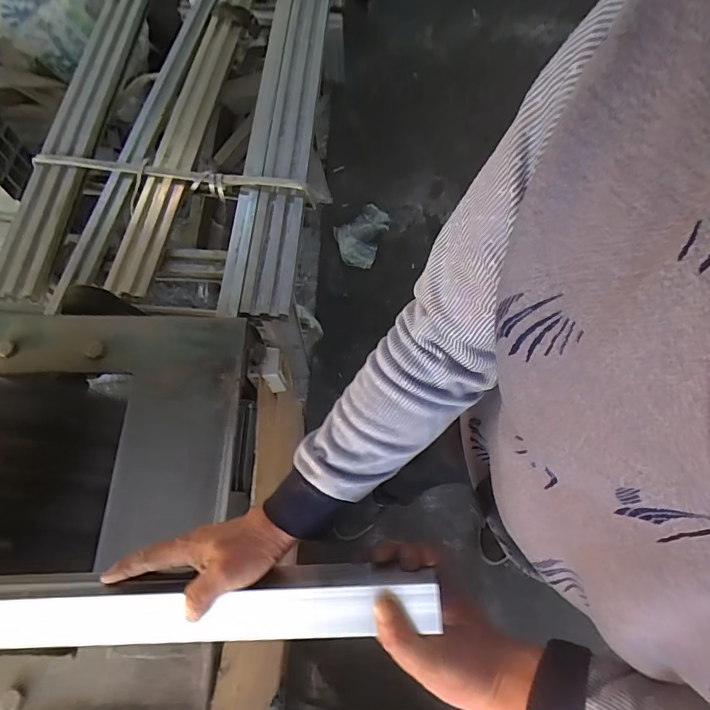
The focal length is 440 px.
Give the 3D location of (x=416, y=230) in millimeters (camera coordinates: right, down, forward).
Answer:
(226, -459, 1633)

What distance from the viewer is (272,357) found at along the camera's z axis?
67.2 cm

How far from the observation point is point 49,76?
5.332ft

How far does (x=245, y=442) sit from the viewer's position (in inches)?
38.34

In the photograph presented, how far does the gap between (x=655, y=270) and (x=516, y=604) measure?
3.946 ft

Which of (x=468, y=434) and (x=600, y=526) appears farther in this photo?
(x=468, y=434)

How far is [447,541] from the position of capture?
126.7 centimetres

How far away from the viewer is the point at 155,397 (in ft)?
2.091

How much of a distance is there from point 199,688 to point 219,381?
0.365m

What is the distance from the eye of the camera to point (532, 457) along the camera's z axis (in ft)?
1.013

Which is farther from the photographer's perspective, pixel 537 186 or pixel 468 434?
pixel 468 434

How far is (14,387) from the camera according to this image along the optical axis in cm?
59.4

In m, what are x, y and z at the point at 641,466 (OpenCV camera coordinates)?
(0.139, 0.054, 0.215)

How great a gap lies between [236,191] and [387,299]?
0.710 m

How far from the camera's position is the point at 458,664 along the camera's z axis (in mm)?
367

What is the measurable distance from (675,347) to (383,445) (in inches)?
10.52

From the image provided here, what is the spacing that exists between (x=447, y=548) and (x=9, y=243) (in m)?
1.572

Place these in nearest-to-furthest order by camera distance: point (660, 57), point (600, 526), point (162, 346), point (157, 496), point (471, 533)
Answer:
point (660, 57), point (600, 526), point (157, 496), point (162, 346), point (471, 533)

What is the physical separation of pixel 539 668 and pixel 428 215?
1481 mm

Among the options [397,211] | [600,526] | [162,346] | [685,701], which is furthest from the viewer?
[397,211]

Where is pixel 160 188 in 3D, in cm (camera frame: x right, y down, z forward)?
(-45.2, -38.7, 103.2)

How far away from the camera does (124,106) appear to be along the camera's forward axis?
1583 mm

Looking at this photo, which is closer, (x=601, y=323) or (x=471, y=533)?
(x=601, y=323)
